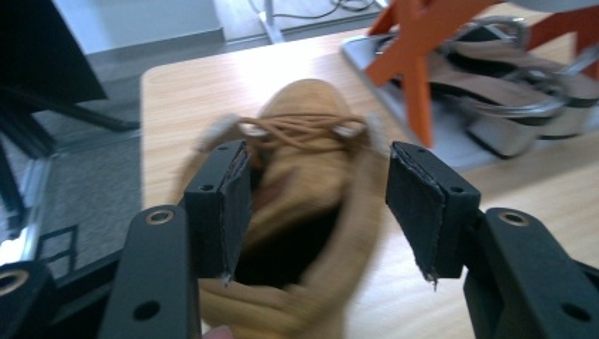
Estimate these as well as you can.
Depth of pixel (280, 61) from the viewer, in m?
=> 0.434 m
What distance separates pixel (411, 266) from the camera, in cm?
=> 25.0 cm
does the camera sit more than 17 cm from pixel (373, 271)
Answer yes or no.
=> yes
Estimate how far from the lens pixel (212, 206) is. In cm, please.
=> 7.8 cm
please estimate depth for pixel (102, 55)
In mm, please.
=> 1481 mm
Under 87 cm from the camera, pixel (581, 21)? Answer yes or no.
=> yes
